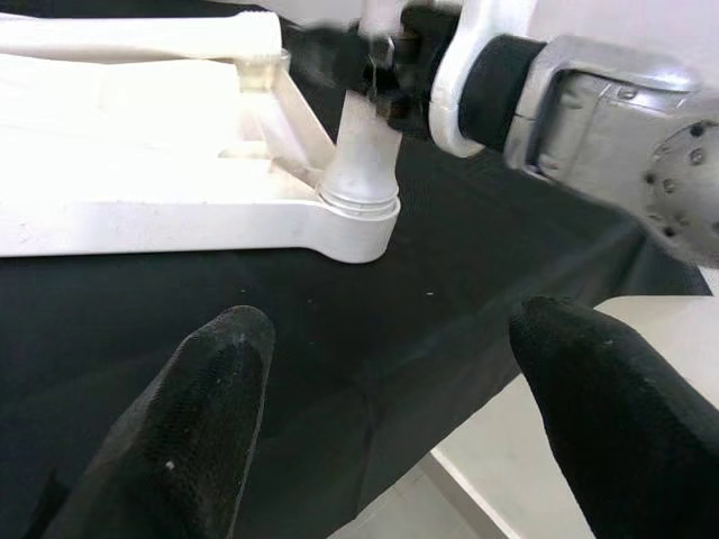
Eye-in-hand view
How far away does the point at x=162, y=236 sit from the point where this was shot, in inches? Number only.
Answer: 11.1
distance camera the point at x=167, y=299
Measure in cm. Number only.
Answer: 25.7
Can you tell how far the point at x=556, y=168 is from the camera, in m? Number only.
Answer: 0.195
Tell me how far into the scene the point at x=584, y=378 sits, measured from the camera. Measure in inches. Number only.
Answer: 3.0
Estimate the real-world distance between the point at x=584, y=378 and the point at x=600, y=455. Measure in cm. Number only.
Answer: 1.2
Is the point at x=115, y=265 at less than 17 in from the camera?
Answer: yes
